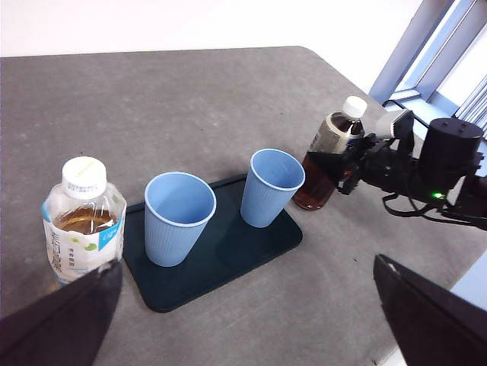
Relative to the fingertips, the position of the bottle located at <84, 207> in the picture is higher.
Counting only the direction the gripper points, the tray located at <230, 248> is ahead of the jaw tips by 34.3 centimetres.
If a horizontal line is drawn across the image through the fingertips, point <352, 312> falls below it.
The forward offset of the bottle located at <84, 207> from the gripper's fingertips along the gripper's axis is 14.6 centimetres.
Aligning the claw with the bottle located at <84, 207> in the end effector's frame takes 13.2 centimetres left and 4.3 centimetres down.
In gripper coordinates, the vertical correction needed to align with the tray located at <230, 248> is 19.9 centimetres down.
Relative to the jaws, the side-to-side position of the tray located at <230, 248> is 2.9 centimetres left.
